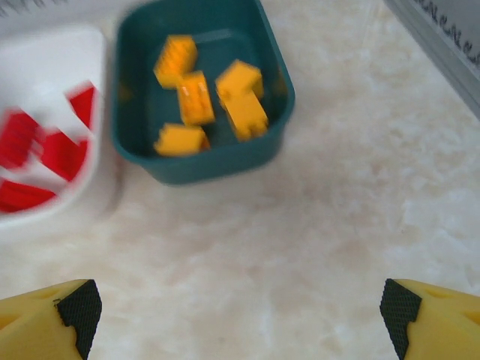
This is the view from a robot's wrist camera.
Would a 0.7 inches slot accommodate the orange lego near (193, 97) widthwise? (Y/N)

N

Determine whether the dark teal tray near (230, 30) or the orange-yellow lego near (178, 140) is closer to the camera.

orange-yellow lego

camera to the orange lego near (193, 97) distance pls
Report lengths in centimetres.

32.0

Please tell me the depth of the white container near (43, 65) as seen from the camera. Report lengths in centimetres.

36.8

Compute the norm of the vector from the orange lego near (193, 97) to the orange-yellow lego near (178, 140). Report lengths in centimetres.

6.5

